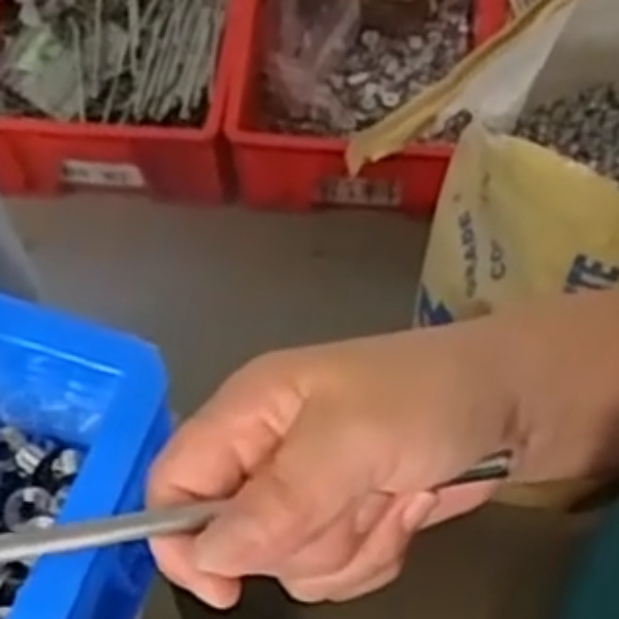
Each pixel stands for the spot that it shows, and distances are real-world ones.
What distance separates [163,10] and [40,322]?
3.679 ft

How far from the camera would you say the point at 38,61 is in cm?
144.1

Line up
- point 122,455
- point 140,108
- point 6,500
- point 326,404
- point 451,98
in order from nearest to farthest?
point 326,404
point 122,455
point 6,500
point 451,98
point 140,108

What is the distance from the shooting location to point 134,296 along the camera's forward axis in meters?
1.45

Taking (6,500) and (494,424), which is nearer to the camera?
(494,424)

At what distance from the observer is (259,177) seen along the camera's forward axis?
1412 millimetres

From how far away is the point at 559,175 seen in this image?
78.9 centimetres

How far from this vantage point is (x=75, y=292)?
1442 mm

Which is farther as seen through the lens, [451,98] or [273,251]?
[273,251]

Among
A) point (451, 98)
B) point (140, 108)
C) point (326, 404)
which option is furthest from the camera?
point (140, 108)

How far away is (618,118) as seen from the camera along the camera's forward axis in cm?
109.1

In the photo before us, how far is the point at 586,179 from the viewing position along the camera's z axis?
0.78m

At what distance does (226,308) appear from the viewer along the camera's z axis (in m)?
1.45

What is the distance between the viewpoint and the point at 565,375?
0.38 m

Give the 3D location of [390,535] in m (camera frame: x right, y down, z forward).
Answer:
(0.025, 0.069, 0.357)

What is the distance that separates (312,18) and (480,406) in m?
1.28

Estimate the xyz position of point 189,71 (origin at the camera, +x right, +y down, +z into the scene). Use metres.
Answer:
(-0.137, -0.274, 1.381)

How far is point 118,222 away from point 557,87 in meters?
0.58

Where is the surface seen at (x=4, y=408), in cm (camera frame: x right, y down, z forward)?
(-12.4, 4.1, 49.2)

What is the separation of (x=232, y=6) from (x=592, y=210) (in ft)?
2.39

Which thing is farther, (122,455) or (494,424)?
(122,455)

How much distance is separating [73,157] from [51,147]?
26mm

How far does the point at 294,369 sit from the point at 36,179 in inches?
45.52
